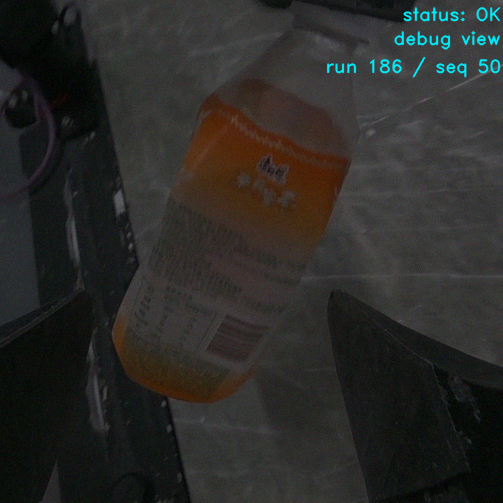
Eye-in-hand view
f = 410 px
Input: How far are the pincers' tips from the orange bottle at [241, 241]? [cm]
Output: ~2.5 centimeters.
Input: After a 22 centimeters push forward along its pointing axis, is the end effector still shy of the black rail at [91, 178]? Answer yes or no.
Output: Yes.
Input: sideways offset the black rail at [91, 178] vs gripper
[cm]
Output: Left 14.9 centimeters.
